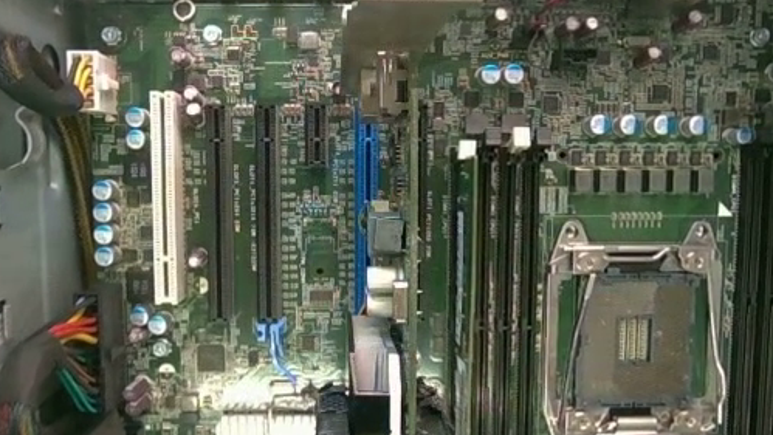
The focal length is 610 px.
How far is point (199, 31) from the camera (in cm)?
25.2
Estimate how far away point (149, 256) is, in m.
0.258
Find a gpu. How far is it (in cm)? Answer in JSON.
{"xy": [375, 376], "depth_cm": 13.6}
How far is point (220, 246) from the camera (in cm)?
25.7
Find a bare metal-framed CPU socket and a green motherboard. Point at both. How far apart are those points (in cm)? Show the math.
Bare metal-framed CPU socket: at (632, 338), depth ≈ 26.2 cm
Green motherboard: at (285, 75), depth ≈ 25.3 cm
Gap across the image ≈ 18.6 cm
Depth gap = 26.2 - 25.3 = 0.9 cm
Straight-line distance = √(gap across the image² + depth gap²) = √(18.6² + 0.9²) = 18.6 cm
